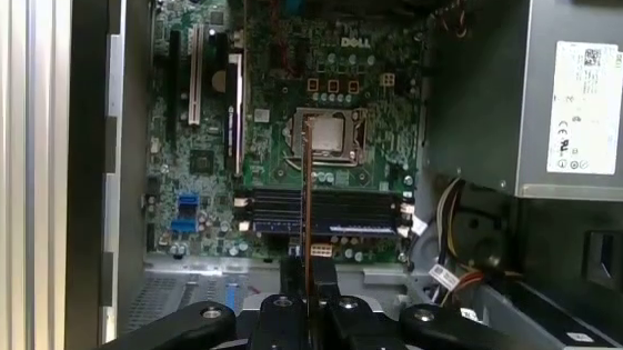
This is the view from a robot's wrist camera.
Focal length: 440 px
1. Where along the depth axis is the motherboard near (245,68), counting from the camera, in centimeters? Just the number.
32.7
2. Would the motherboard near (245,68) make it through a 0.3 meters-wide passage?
yes
